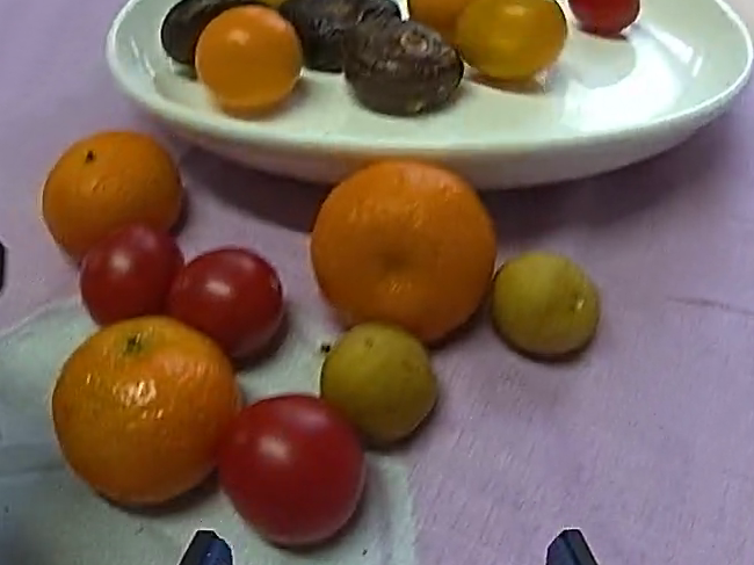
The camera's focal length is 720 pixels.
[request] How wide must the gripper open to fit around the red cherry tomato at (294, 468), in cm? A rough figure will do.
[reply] 3
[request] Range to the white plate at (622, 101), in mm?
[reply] 243
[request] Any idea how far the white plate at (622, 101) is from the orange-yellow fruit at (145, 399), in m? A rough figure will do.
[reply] 0.20
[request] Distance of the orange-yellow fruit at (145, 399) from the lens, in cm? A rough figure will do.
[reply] 14
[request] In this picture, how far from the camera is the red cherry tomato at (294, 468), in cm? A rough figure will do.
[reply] 14
